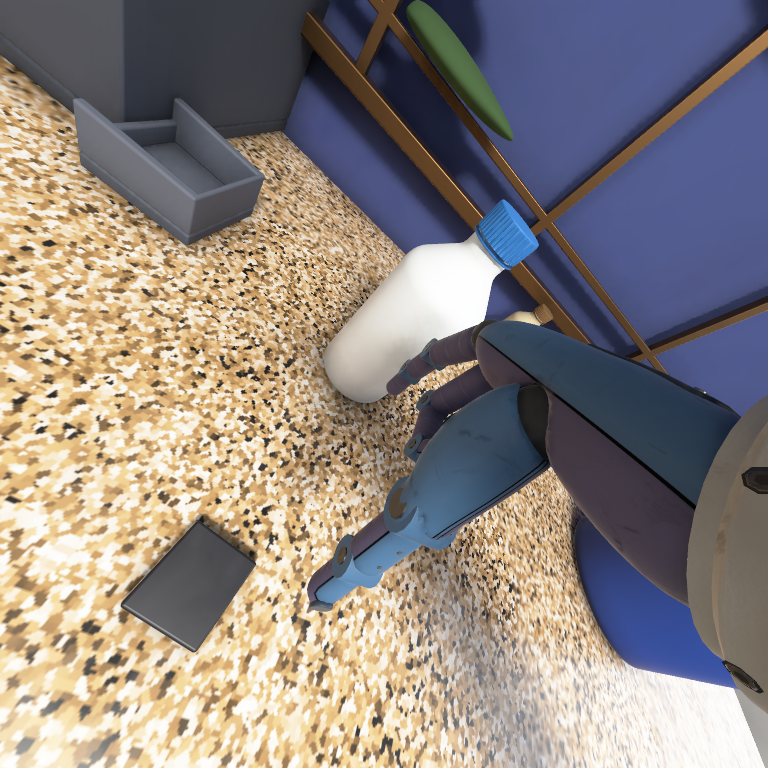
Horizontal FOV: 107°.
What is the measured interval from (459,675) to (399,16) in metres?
0.756

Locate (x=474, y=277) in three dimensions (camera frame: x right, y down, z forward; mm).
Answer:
(68, -80, 214)

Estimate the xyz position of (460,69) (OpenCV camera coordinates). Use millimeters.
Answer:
(82, -338, 306)

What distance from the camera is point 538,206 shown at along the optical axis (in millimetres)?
432

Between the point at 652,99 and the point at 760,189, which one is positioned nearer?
the point at 652,99

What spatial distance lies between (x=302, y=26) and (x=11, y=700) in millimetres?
651

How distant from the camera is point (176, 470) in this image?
20.0cm

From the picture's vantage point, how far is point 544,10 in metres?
0.338

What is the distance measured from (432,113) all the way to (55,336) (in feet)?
1.734

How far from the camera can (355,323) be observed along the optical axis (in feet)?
0.898

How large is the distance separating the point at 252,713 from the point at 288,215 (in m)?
0.495

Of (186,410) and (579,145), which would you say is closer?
(186,410)

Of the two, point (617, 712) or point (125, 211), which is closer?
point (125, 211)

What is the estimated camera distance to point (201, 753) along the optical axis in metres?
0.154

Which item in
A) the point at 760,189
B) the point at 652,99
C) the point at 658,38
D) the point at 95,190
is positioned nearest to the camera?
the point at 95,190

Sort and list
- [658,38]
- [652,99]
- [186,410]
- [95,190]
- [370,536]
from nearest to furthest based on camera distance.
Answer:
[370,536]
[186,410]
[95,190]
[658,38]
[652,99]

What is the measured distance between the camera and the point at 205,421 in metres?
0.225

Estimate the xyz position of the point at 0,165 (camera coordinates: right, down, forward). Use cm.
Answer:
(-29.0, -16.6, 21.6)

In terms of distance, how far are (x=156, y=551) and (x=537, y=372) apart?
0.235m

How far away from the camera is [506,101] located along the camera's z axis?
39.7 centimetres

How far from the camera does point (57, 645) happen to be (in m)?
0.142

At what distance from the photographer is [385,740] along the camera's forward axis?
0.676ft

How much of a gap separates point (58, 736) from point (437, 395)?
0.798 feet
